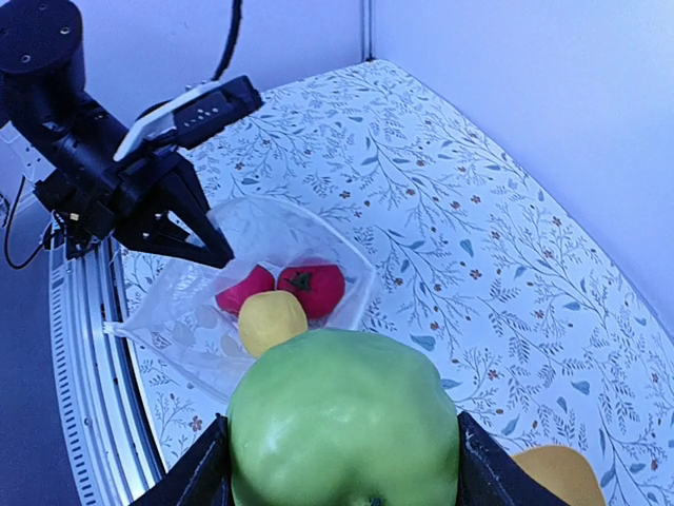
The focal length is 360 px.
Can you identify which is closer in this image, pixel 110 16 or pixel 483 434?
pixel 483 434

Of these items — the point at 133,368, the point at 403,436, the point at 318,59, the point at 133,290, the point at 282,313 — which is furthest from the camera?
the point at 318,59

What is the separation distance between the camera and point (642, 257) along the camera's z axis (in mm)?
424

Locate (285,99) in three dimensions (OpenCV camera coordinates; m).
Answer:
(-0.116, -0.334, 0.741)

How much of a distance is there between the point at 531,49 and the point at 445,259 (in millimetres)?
376

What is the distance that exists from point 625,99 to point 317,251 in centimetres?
49.9

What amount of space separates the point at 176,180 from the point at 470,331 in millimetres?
375

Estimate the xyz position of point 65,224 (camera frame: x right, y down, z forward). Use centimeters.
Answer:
(-52.9, -5.2, 55.7)

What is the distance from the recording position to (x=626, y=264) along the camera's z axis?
1.506 feet

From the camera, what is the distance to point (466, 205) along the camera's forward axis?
54.4 centimetres

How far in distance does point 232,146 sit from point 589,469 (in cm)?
72.9

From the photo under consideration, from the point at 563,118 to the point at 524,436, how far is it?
47.1 centimetres

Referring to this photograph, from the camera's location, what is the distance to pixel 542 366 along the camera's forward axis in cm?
39.1

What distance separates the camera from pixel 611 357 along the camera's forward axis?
0.38 m

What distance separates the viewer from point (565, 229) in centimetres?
50.9

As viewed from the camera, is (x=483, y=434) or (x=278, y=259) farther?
(x=278, y=259)

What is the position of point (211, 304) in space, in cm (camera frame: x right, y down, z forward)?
(-17.3, 7.2, 46.3)

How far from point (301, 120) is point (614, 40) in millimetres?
578

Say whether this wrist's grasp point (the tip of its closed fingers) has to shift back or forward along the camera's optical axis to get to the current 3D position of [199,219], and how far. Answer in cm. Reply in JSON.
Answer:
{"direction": "forward", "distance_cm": 13.8}

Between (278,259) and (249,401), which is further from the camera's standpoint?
(278,259)

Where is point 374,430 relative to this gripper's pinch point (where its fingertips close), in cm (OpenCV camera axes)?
(0.6, -1.3, -2.2)

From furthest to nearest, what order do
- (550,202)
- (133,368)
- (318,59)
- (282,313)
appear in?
1. (318,59)
2. (550,202)
3. (133,368)
4. (282,313)

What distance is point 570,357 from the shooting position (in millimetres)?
392

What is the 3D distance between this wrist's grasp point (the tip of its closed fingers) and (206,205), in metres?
0.20

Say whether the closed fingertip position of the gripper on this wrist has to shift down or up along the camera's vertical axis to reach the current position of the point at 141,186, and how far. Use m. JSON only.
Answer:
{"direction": "up", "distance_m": 0.091}

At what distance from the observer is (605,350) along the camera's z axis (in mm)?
390

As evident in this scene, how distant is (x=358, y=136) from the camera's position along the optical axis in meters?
0.65
